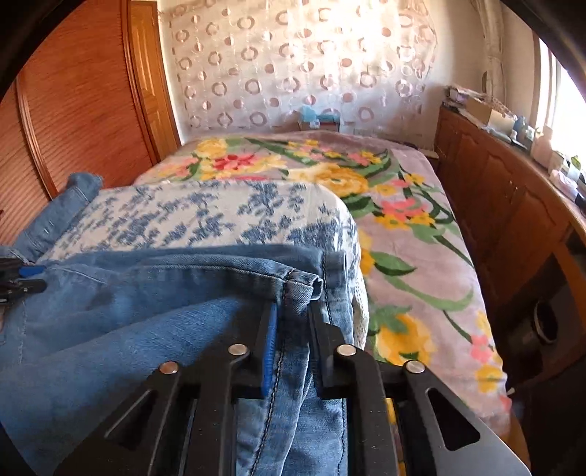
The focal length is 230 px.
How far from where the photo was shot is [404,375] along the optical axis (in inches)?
2.51

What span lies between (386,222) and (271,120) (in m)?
1.561

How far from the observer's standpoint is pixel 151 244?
24.1 cm

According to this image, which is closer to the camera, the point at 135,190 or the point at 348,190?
the point at 135,190

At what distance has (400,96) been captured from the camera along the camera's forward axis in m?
1.345

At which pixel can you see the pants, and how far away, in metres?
(147,304), 0.158 metres

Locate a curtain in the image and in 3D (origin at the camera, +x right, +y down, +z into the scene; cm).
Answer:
(293, 62), at (1.8, -146.8, 135.0)

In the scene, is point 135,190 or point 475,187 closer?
point 135,190

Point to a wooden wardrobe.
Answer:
(73, 110)

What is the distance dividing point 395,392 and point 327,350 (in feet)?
0.103

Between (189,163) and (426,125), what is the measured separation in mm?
1783

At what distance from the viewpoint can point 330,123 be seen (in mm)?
1555

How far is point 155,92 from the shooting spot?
145.0 cm

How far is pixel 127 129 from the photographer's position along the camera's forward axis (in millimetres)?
869

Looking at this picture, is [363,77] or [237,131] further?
[237,131]

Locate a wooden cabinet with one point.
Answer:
(513, 205)

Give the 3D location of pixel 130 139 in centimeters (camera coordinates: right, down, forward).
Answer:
(-86.8, -60.7, 91.4)

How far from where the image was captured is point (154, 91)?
1434mm

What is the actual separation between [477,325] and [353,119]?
1733mm

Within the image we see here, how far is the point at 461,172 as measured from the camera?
118.5cm

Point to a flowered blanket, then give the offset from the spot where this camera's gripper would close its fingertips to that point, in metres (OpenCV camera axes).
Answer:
(421,234), offset (0.385, -0.085, 0.475)

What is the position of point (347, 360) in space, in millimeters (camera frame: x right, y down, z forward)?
(20, 39, 74)
